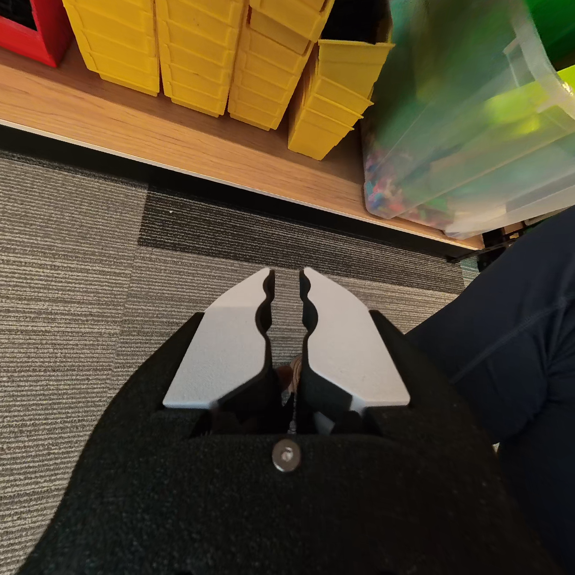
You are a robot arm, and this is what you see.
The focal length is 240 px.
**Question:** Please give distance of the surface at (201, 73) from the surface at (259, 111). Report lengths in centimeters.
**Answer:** 10.9 cm.

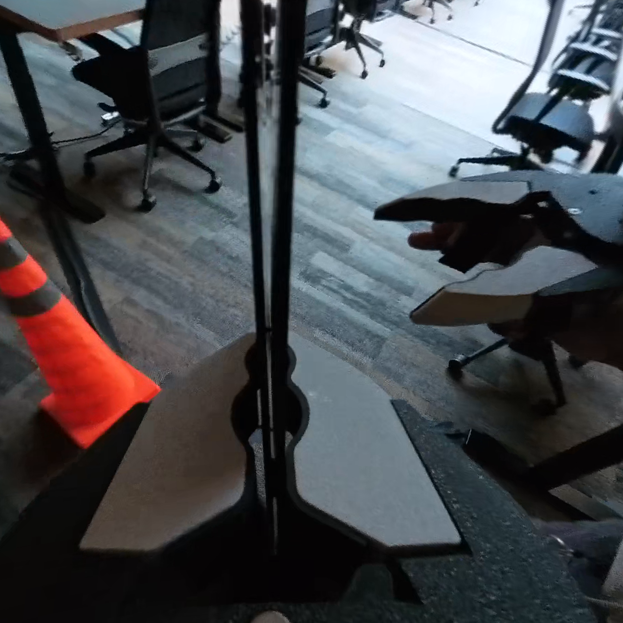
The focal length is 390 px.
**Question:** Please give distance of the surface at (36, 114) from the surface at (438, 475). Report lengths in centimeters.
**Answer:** 212.1 cm.

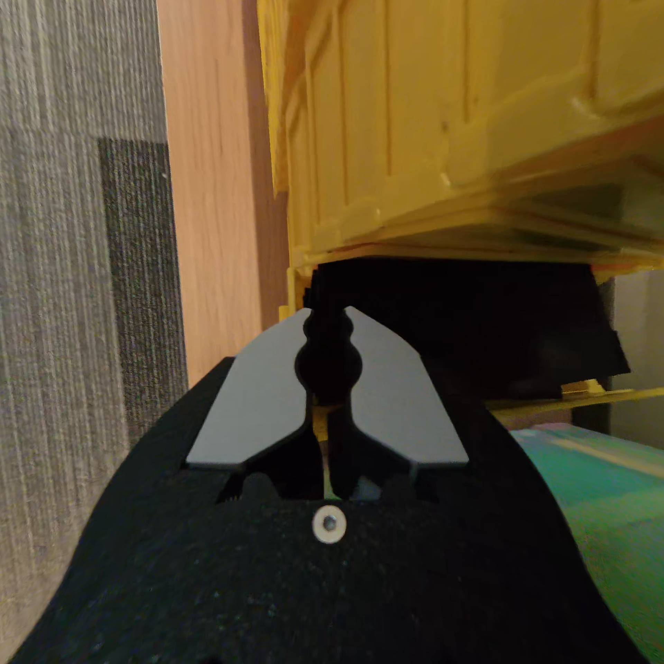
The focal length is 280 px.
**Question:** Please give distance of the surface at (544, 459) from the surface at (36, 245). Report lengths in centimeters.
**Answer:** 70.6 cm.

